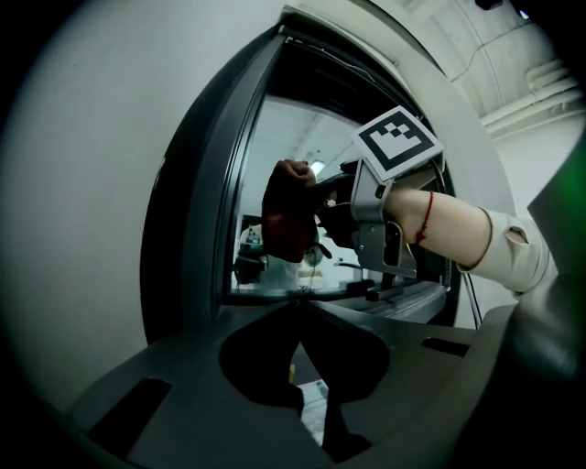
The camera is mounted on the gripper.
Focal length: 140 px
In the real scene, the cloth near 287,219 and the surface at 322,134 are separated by 214.5 cm, point to point.
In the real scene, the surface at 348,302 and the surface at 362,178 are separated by 22.4 cm, point to point.
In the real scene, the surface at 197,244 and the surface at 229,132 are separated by 12.6 cm, point to point.
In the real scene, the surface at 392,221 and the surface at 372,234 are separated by 2.5 cm, point to point.
